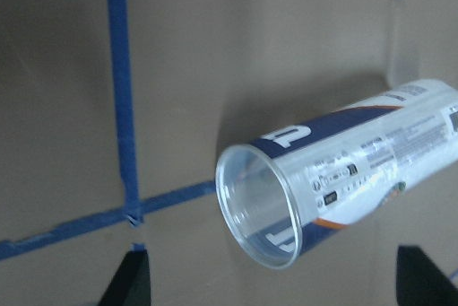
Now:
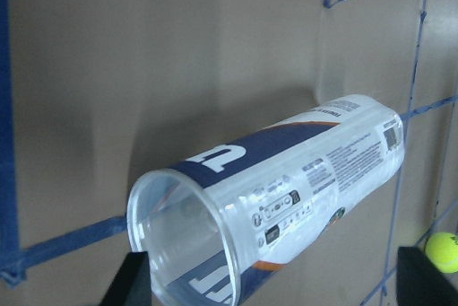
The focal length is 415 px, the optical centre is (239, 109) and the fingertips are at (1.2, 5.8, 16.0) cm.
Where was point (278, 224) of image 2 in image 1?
[336, 190]
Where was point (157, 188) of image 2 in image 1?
[239, 160]
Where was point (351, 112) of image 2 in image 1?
[417, 96]
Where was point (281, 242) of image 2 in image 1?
[339, 206]
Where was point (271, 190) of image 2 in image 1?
[330, 163]
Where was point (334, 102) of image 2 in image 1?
[403, 87]
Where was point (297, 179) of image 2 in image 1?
[355, 155]
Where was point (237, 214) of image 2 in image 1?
[299, 180]
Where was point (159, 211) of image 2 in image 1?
[242, 178]
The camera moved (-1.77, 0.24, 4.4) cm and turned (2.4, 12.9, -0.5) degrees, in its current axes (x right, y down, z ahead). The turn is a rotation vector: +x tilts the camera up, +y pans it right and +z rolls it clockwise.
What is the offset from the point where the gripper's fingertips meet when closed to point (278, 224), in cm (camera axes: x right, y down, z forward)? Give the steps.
Match in image 1: (336, 190)
Lens distortion: small
Without the rotation = (336, 190) rotated by (-2.4, -12.9, 0.5) degrees = (241, 206)
Shift in x = 241 − 278 = -37 px
Pixels from centre = 241 − 239 = 2 px
Depth = (focal length × move right − pixels from centre × move ahead) ÷ shift = (415 × (-1.77) − 2 × 4.4) ÷ (-37) = (-734.55 − 8.8) ÷ (-37) = -743.35 ÷ (-37) = 20.1 cm
Right of the camera = (x − centre x) × depth ÷ focal length = (278 − 239) × 20.1 ÷ 415 = 1.9 cm
Down from the camera = (y − centre y) × depth ÷ focal length = (224 − 109) × 20.1 ÷ 415 = 5.6 cm
Offset = (right, down, depth) − fingertips = (1.9, 5.6, 20.1) − (1.2, 5.8, 16.0) = (0.7, -0.2, 4.1) cm
Is that point where the fingertips would close? no
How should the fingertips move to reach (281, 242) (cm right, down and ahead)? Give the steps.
Match in image 1: (339, 206)
Lens distortion: small
Without the rotation = (339, 206) rotated by (-2.4, -12.9, 0.5) degrees = (243, 222)
Shift in x = 243 − 281 = -38 px
Pixels from centre = 243 − 239 = 4 px
Depth = (focal length × move right − pixels from centre × move ahead) ÷ shift = (415 × (-1.77) − 4 × 4.4) ÷ (-38) = (-734.55 − 17.6) ÷ (-38) = -752.15 ÷ (-38) = 19.8 cm
Right of the camera = (x − centre x) × depth ÷ focal length = (281 − 239) × 19.8 ÷ 415 = 2.0 cm
Down from the camera = (y − centre y) × depth ÷ focal length = (242 − 109) × 19.8 ÷ 415 = 6.3 cm
Offset = (right, down, depth) − fingertips = (2.0, 6.3, 19.8) − (1.2, 5.8, 16.0) = (0.8, 0.5, 3.8) cm
Is that point where the fingertips would close? no
